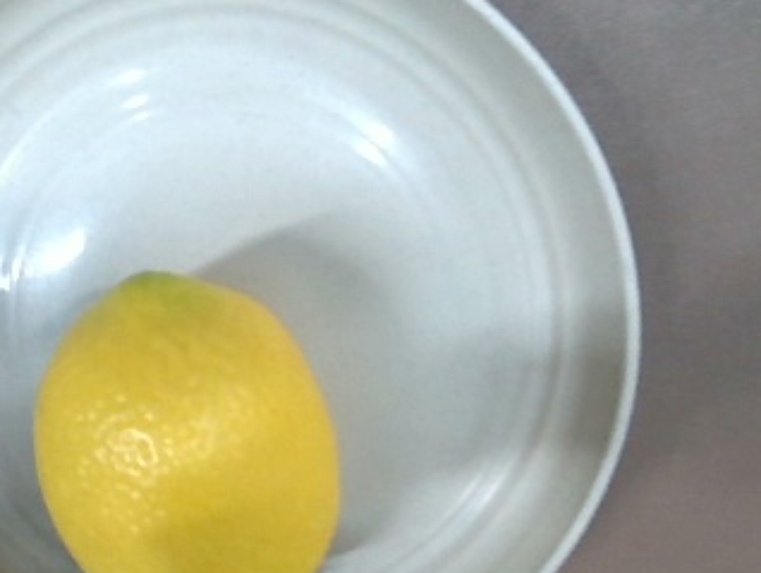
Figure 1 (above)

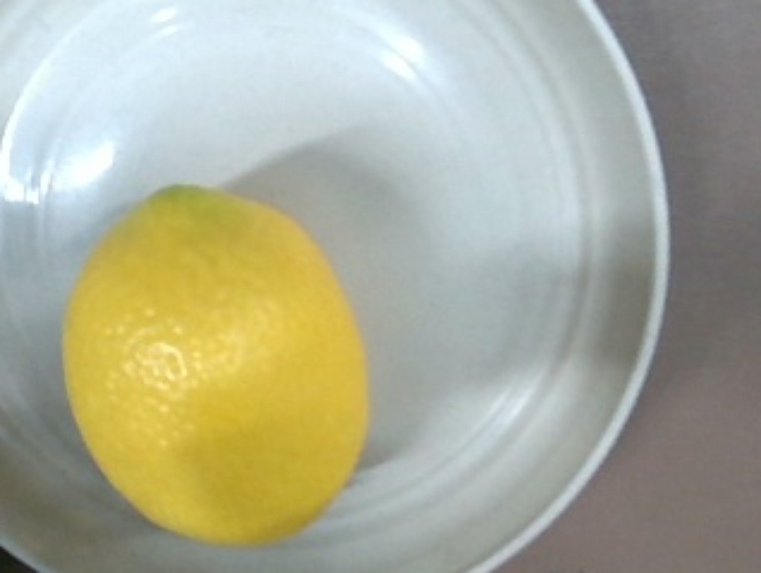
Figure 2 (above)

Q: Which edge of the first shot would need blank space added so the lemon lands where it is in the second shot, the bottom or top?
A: bottom
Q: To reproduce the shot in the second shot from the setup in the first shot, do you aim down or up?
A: down
